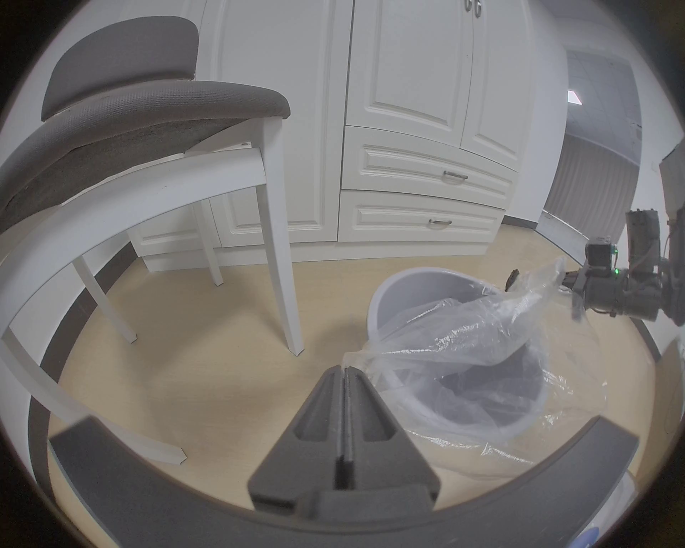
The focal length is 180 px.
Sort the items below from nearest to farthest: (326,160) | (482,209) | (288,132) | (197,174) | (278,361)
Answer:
(197,174) → (278,361) → (288,132) → (326,160) → (482,209)

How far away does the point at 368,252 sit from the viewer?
697mm

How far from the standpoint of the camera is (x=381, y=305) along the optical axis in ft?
0.681

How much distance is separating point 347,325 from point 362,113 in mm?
567

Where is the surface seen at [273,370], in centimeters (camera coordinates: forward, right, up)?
(34.9, -14.4, -20.0)

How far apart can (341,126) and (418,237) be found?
1.553 ft

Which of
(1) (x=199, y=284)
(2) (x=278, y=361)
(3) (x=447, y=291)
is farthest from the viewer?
(1) (x=199, y=284)

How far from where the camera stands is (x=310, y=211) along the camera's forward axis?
0.554 m

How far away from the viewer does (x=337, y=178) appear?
503mm

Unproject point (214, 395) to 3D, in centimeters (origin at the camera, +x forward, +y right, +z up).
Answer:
(28.4, -25.7, -24.1)

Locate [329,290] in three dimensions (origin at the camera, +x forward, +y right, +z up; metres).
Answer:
(0.561, -0.040, -0.047)

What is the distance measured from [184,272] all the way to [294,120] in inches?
25.21

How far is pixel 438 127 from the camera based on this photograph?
1.438 feet

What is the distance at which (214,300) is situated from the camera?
1.597 ft

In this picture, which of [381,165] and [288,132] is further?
[381,165]

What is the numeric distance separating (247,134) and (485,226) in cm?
94.2

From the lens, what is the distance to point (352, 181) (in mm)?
514

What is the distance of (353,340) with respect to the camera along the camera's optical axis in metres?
0.427

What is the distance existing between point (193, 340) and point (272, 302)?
23.7 cm

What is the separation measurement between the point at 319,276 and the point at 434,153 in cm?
55.3

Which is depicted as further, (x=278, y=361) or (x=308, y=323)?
(x=308, y=323)

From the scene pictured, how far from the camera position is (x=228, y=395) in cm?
29.0

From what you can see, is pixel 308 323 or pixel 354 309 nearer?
pixel 308 323
